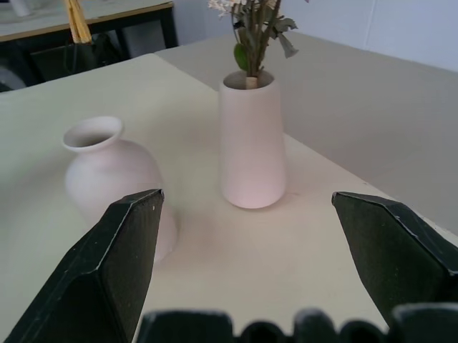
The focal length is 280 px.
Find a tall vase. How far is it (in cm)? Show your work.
Pixel: (253, 171)
Opposite edges: (221, 140), (283, 139)
Span in pixels = sqrt((283 - 221)^2 + (140 - 139)^2) = 62 px
Real span ≈ 6.1 cm
Depth = focal length * real span / span in pixels = 280 * 6.1 / 62 = 27.5 cm
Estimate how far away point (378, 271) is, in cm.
7.8
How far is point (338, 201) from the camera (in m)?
0.10
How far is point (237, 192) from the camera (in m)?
0.30
